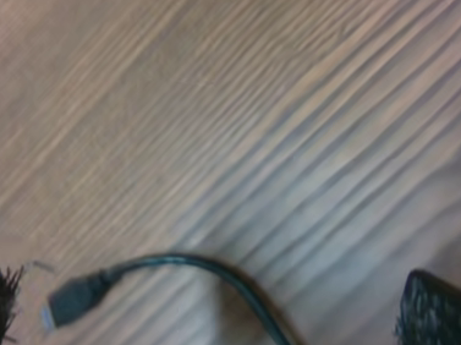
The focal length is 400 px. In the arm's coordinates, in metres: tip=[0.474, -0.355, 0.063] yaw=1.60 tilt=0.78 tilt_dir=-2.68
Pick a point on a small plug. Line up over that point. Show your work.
Small plug: at (77, 296)
Where the gripper would land: (277, 274)
Error right in the picture ~ -0.098 m
Error up in the picture ~ -0.013 m
Picture right, in the arm's axes = (cos(yaw), sin(yaw)) = (cos(1.60), sin(1.60)) = (-0.029, 1.000)
Picture up, in the arm's axes = (-sin(yaw), cos(yaw)) = (-1.000, -0.029)
Move = error right * picture right + error up * picture up = -0.098 * (-0.029, 1.000) + (-0.013) * (-1.000, -0.029) = (0.016, -0.098) m
New position = tip + move = (0.474, -0.355) + (0.016, -0.098) = (0.490, -0.453) m
Length of the move = sqrt(0.016**2 + (-0.098)**2) = 0.099 m
Lined up to begin with (within 0.02 m)? 0.099 >= 0.02, so no
